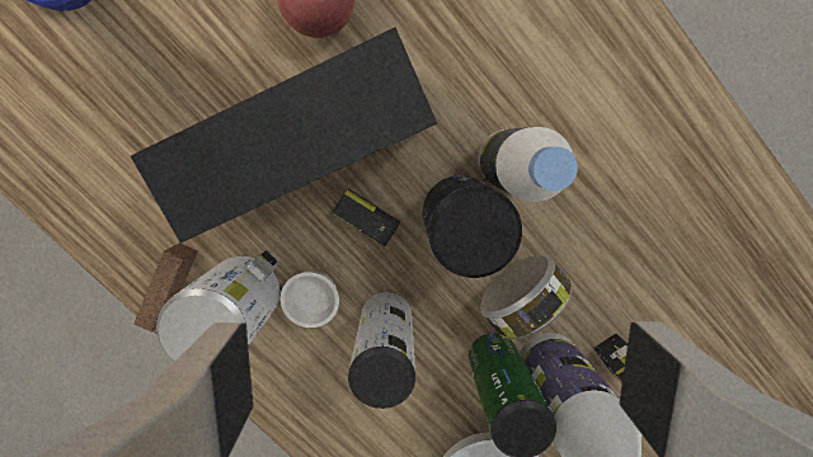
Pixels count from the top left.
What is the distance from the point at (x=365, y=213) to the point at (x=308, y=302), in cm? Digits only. 11.5
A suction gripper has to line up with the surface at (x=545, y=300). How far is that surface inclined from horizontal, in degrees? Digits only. 17
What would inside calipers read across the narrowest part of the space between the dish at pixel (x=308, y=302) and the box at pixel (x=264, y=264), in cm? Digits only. 1.7
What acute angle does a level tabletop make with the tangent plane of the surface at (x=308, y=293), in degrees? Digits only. 0
